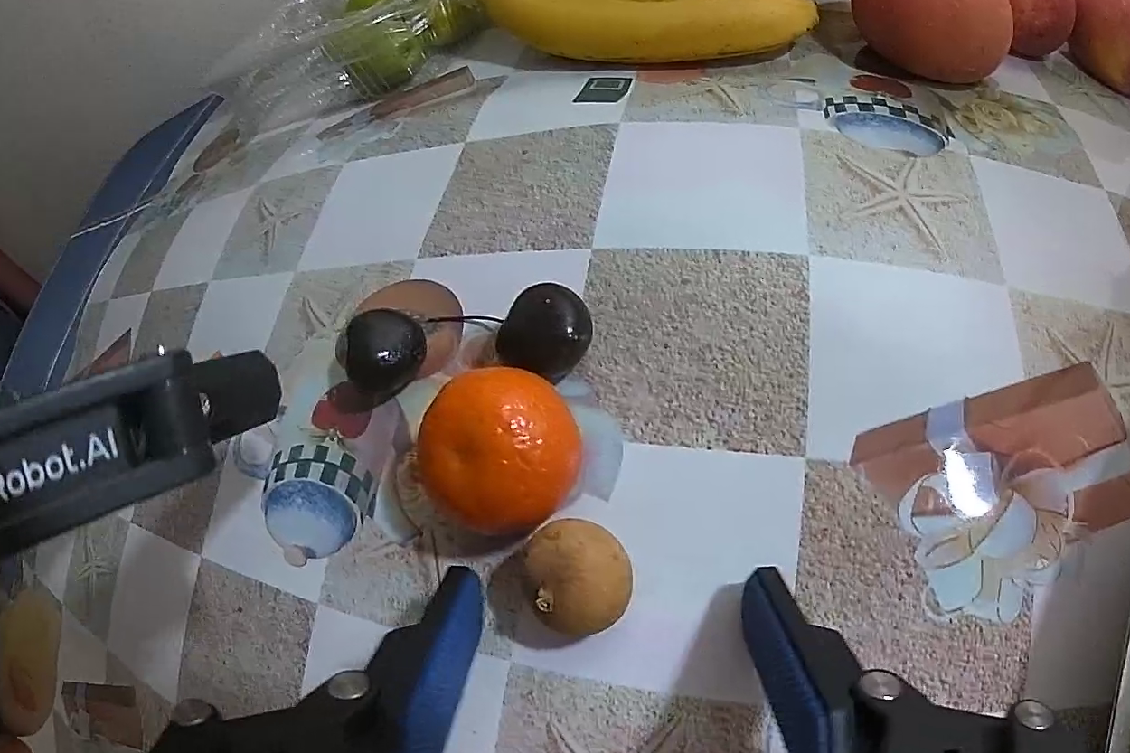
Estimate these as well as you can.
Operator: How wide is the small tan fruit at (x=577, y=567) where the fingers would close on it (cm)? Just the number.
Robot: 2
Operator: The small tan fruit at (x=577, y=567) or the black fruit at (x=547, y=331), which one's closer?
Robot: small tan fruit
